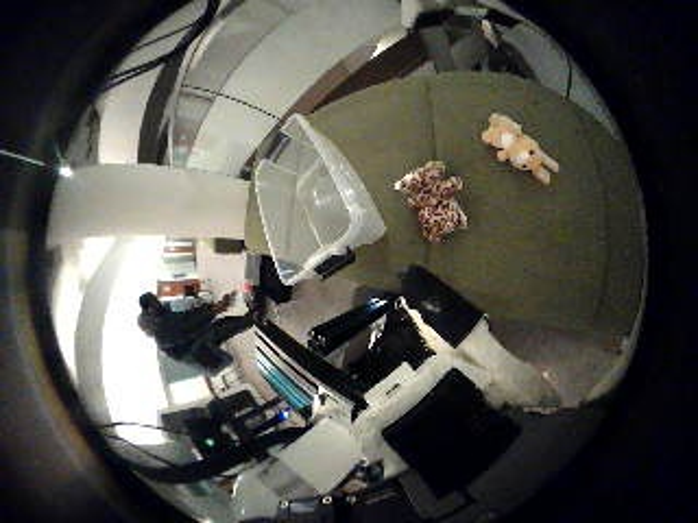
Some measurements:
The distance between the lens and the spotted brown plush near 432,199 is 30.1 cm.
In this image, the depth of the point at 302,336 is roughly 142.7 cm.
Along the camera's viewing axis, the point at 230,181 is 108.9 cm out.
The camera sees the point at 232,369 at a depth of 328.1 cm.
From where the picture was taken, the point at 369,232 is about 35.6 cm away.
